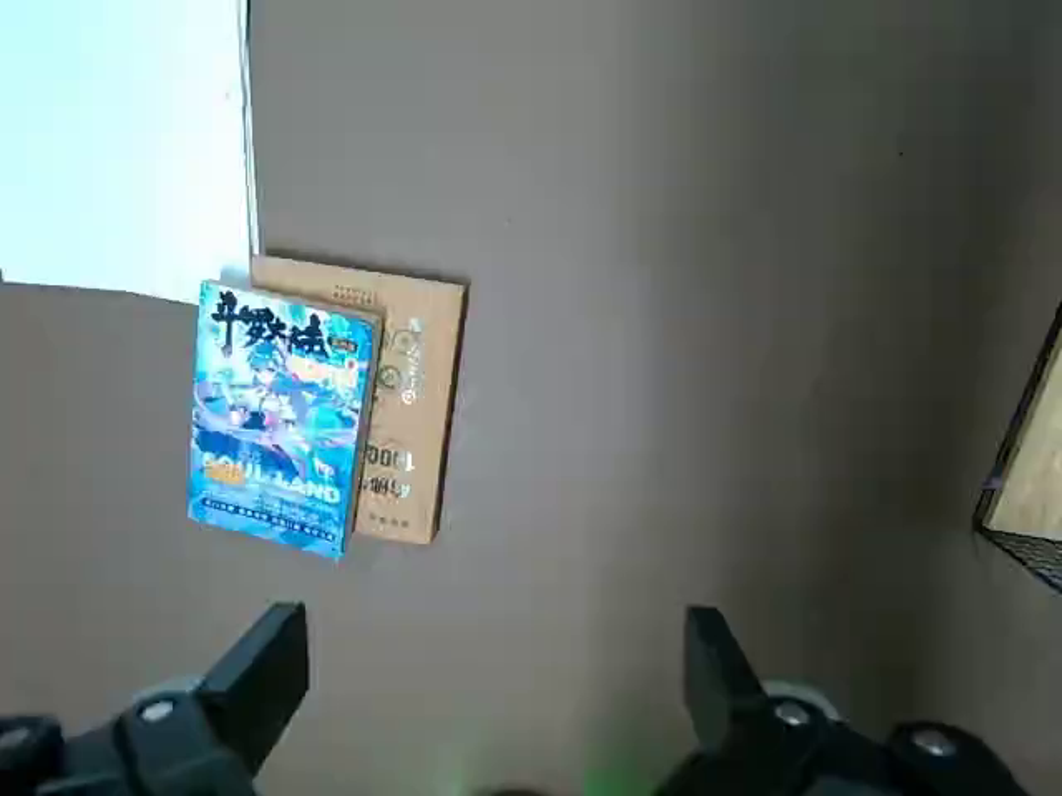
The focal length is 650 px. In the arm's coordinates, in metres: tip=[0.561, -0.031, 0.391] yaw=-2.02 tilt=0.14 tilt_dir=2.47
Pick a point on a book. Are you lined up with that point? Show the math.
Book: at (286, 365)
Going straight down, the gripper lands at: (546, 346)
Offset right in the image ≈ -0.205 m
Offset up in the image ≈ -0.009 m
Image right, in the arm's axes = (cos(yaw), sin(yaw)) = (cos(-2.02), sin(-2.02)) = (-0.434, -0.901)
Image up, in the arm's axes = (-sin(yaw), cos(yaw)) = (0.901, -0.434)
Move = offset right * image right + offset up * image up = -0.205 * (-0.434, -0.901) + (-0.009) * (0.901, -0.434) = (0.081, 0.189) m
New position = tip + move = (0.561, -0.031) + (0.081, 0.189) = (0.642, 0.158) m
Distance to move = sqrt(0.081^2 + 0.189^2) = 0.206 m
Lined up (within 0.02 m)? 0.206 >= 0.02, so no
